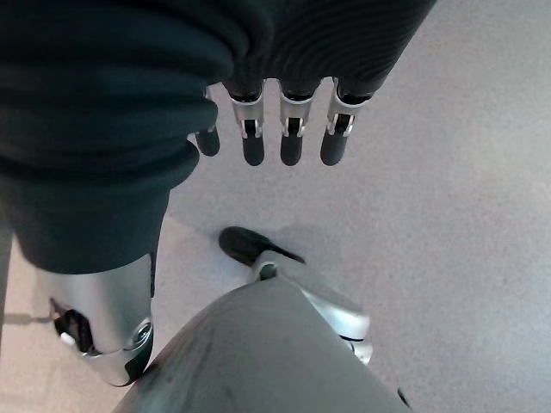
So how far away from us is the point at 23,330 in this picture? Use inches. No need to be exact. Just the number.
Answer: 23
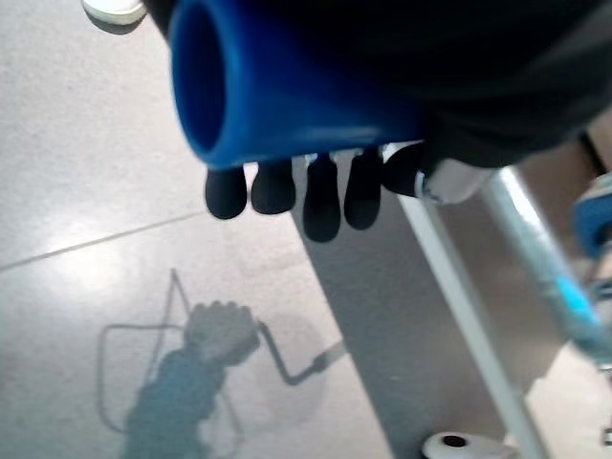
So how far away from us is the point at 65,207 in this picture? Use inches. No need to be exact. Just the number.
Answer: 15
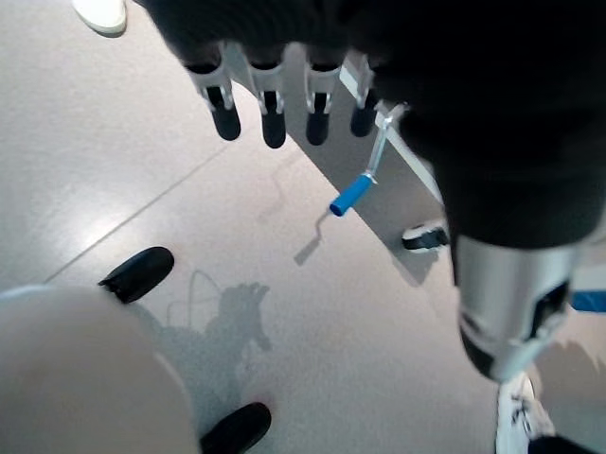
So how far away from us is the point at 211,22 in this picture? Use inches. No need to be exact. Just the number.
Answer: 3
